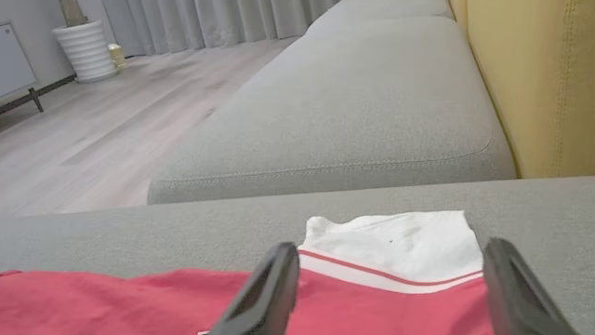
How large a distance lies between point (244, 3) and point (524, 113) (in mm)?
3596

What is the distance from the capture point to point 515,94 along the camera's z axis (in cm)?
64.0

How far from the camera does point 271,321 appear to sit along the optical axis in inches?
3.37

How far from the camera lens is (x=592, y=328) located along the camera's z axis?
9.36 inches

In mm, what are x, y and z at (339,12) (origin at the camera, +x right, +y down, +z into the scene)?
(185, -650, 2011)

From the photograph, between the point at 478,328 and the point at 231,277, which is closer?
the point at 478,328

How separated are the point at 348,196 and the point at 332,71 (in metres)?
0.549

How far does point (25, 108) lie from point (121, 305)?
3.207 meters

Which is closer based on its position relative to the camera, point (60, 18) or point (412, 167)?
point (412, 167)

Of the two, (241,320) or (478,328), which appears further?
(478,328)

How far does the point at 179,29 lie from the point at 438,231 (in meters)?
4.121

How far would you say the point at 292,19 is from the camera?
386.6cm

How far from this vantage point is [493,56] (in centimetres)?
85.7

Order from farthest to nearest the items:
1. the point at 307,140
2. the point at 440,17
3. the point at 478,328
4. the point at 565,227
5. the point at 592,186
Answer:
the point at 440,17, the point at 307,140, the point at 592,186, the point at 565,227, the point at 478,328

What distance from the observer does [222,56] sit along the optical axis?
362.2 cm

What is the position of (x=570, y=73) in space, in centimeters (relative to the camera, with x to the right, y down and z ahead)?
(30.6, -10.8, 48.3)

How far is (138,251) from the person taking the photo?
17.58 inches

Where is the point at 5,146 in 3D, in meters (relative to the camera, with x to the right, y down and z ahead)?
(-1.351, -0.086, 2.423)

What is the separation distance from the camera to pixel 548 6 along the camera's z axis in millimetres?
493

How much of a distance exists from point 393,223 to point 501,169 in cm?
32.7

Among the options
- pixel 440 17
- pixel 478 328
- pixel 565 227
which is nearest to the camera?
pixel 478 328

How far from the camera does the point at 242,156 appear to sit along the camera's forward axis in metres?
0.712

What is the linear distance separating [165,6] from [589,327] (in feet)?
13.972
